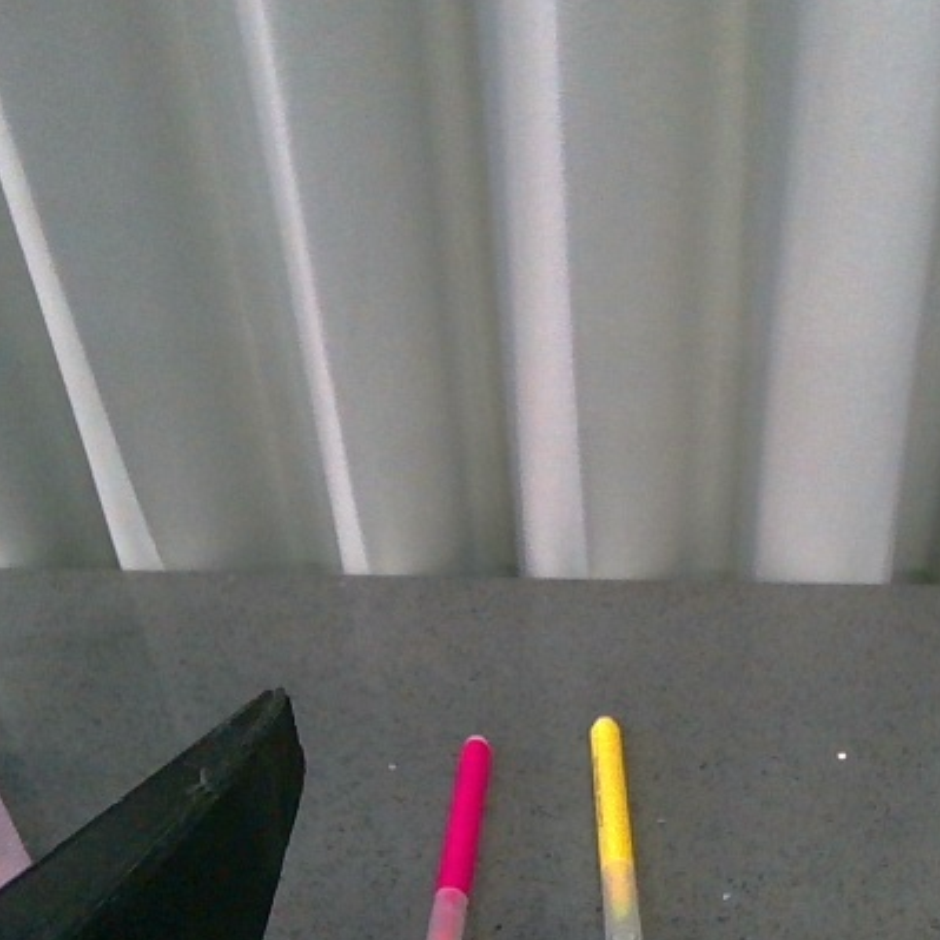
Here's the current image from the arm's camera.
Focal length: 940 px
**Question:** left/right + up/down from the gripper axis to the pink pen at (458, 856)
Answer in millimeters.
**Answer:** You'd move 70 millimeters left and 281 millimeters down.

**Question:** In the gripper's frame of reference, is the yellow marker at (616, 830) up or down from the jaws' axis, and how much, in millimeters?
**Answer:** Go 283 millimeters down.

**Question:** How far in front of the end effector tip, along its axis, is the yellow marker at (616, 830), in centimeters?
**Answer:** 23.3 centimeters forward.

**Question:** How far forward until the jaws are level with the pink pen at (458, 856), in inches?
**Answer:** The pink pen at (458, 856) is 8.5 inches ahead.

